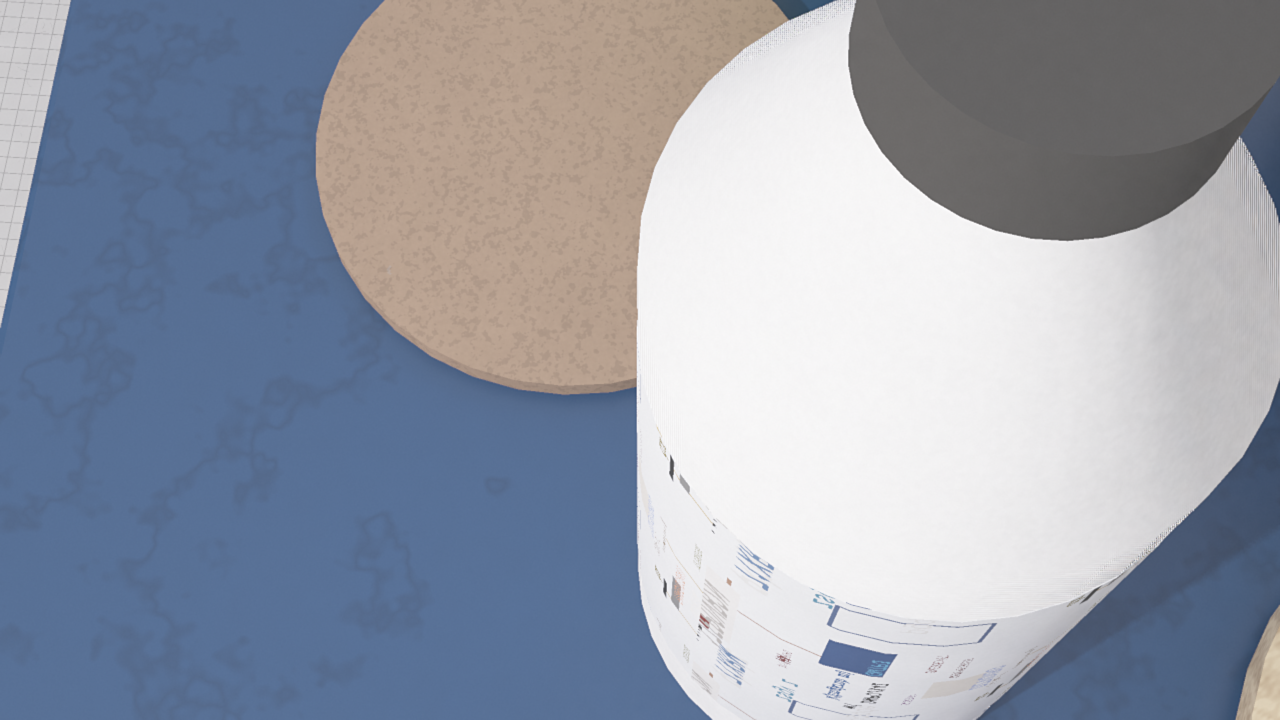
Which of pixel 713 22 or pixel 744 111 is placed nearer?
pixel 744 111

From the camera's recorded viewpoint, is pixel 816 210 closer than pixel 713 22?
Yes

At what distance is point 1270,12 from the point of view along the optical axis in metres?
0.118

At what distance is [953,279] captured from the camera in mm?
135

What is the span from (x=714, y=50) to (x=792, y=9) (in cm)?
1.8

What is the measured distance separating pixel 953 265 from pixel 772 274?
1.8 centimetres

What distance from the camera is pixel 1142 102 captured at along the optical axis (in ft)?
0.380

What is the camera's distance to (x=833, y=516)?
0.154 meters

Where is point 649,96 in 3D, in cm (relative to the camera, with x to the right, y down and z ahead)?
(0.2, -4.5, 29.7)

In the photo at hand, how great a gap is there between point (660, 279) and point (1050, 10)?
5.3 centimetres

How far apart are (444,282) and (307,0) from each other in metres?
0.062

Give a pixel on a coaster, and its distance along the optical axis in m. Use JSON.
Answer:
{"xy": [514, 171], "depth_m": 0.292}

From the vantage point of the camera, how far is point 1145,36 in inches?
4.64

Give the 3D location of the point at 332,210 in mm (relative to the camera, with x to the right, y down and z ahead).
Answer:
(-51, -25, 289)

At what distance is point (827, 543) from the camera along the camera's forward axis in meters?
0.156

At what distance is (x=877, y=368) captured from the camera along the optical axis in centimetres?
14.3

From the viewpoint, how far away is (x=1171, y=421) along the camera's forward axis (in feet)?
0.486

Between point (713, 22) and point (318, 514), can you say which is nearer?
point (318, 514)
